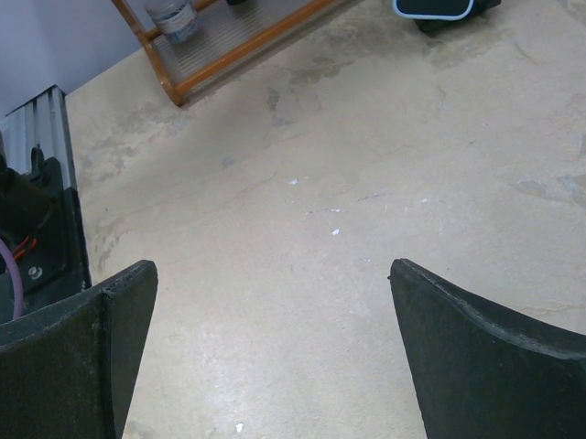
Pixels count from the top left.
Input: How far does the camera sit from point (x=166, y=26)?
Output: It's roughly 0.531 m from the lens.
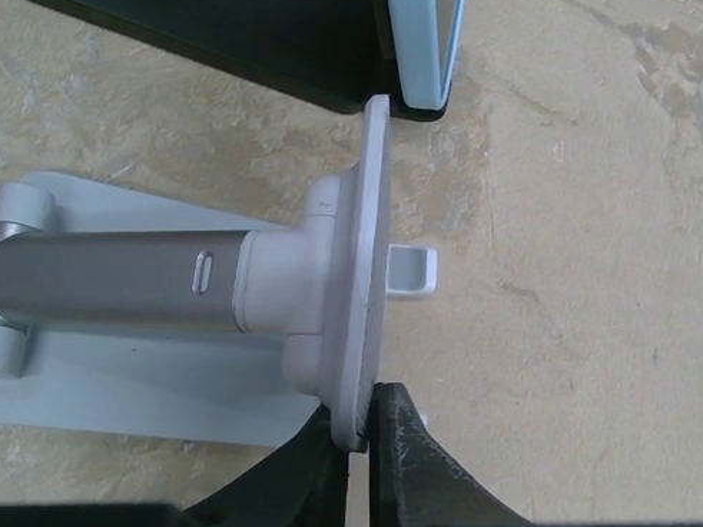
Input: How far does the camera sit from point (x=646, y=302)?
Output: It's roughly 0.248 m from the lens.
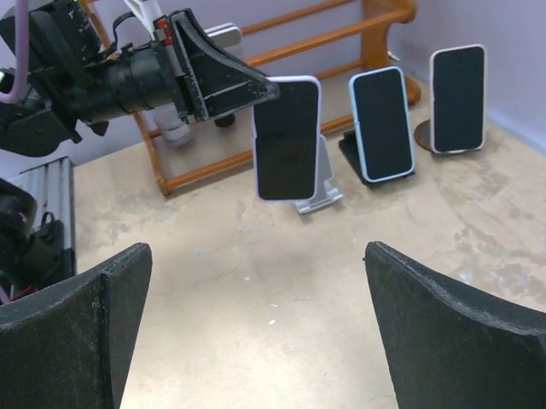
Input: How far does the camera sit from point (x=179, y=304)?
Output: It's roughly 0.472 m from the lens.
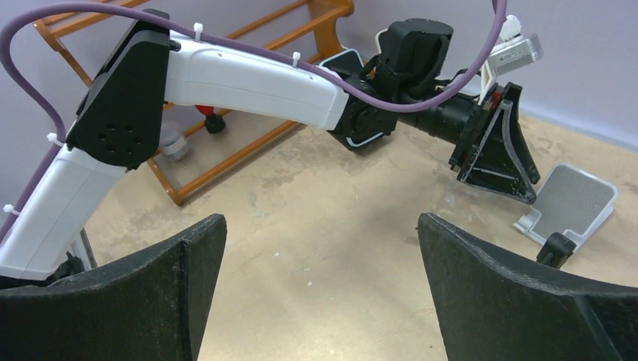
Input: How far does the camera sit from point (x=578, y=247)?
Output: It's roughly 0.391 m from the lens.
